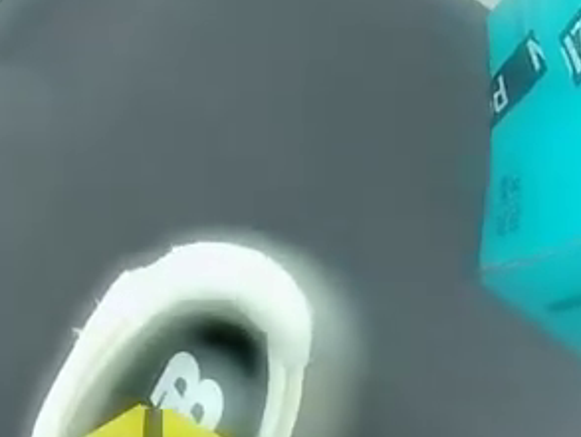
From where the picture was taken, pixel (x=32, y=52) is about 0.220 metres away.
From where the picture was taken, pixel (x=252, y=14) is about 0.275 metres away.
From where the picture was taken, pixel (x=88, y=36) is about 0.235 metres away.
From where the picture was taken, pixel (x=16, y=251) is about 0.184 metres away.
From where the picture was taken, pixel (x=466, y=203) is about 0.279 metres away.
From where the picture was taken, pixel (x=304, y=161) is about 0.248 metres away.
